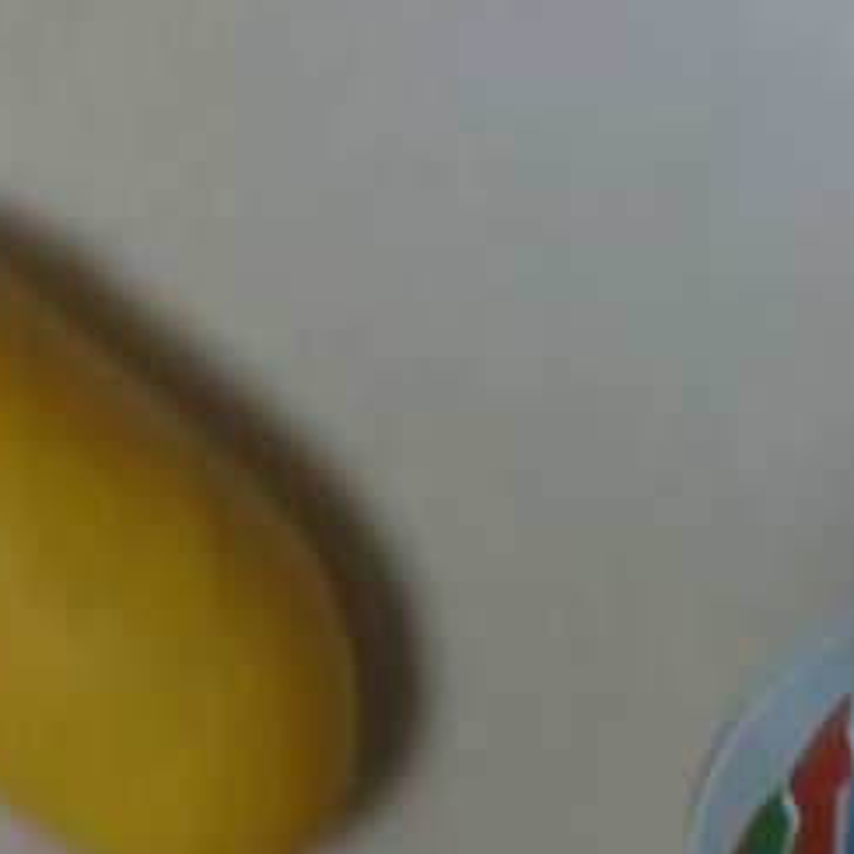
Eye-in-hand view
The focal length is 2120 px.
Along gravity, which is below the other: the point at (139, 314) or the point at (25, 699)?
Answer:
the point at (139, 314)
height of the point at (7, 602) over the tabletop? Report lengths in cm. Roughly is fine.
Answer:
5 cm
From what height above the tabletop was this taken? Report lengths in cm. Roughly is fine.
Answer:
33 cm
